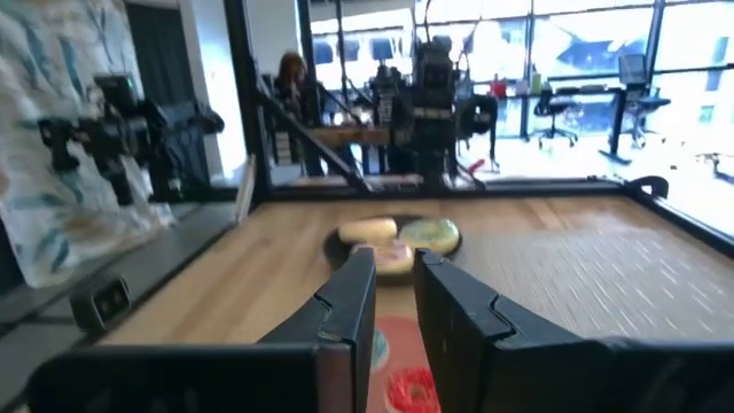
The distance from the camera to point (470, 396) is 6.8 centimeters.
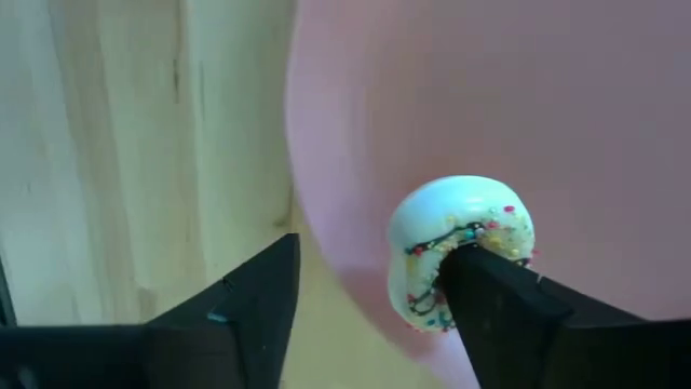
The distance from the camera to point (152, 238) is 17.2 centimeters.
